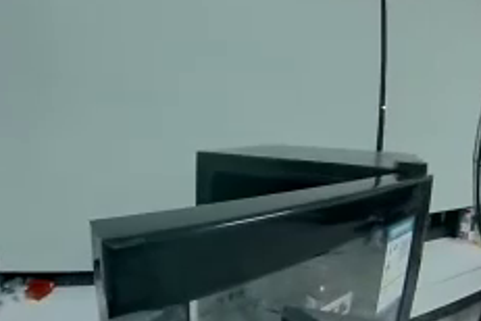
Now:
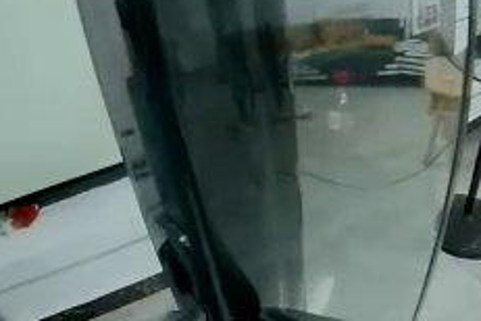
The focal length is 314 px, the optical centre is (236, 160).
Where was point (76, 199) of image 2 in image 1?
[86, 289]
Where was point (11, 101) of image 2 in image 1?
[59, 192]
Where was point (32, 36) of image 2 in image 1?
[91, 146]
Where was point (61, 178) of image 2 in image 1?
[80, 267]
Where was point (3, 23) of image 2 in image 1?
[70, 128]
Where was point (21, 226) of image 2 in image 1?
[33, 297]
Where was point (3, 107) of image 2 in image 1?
[51, 195]
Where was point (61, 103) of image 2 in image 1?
[100, 206]
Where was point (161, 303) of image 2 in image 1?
out of view
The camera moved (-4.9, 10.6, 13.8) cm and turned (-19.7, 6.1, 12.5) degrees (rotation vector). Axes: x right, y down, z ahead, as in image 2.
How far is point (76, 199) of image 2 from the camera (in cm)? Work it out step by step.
In image 1: (86, 289)
Lens distortion: too large to triangulate
Estimated depth ≈ 115.4 cm
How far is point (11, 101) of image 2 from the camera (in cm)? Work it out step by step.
In image 1: (59, 192)
Lens distortion: too large to triangulate
Estimated depth ≈ 89.5 cm
